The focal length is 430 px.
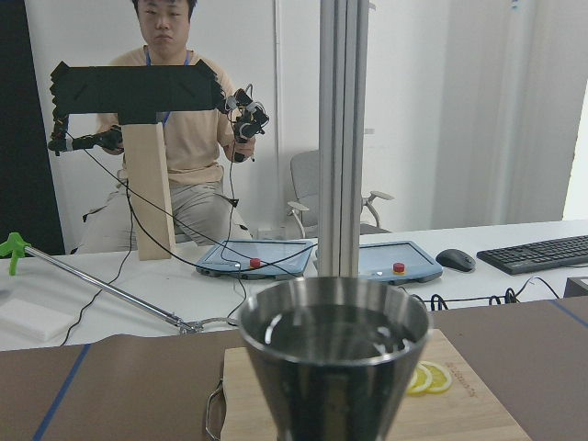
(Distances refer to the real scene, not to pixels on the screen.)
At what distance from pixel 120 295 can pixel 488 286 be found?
88.4 cm

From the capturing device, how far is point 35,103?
7.197 ft

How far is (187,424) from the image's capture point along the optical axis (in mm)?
508

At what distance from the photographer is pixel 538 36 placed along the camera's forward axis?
7.485ft

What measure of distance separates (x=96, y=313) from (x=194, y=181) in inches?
31.16

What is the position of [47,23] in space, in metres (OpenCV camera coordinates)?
(-1.260, -1.017, 2.165)

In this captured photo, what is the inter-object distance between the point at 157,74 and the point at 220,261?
52.1 centimetres

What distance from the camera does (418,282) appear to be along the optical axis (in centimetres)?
109.0

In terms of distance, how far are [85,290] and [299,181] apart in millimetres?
1538

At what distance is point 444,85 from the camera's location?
8.695 feet

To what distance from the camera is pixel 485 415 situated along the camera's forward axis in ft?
1.60

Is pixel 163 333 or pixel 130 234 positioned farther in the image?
pixel 130 234

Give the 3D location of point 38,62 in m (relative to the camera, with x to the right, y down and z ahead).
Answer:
(-1.330, -0.831, 2.207)

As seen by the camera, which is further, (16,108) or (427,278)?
(16,108)

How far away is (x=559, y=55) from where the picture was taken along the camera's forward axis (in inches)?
85.61

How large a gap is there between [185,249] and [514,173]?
2.08m

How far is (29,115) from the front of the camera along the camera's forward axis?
2200 millimetres

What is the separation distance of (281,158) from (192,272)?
1.53m

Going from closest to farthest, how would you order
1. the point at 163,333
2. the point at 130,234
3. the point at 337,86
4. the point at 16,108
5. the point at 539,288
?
the point at 337,86, the point at 163,333, the point at 539,288, the point at 130,234, the point at 16,108

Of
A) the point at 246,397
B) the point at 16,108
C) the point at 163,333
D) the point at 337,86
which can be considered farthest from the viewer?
the point at 16,108

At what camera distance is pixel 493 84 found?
2547 millimetres

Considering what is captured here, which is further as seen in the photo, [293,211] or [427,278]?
[293,211]

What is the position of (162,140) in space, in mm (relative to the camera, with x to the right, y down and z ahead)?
(-373, -234, 1206)
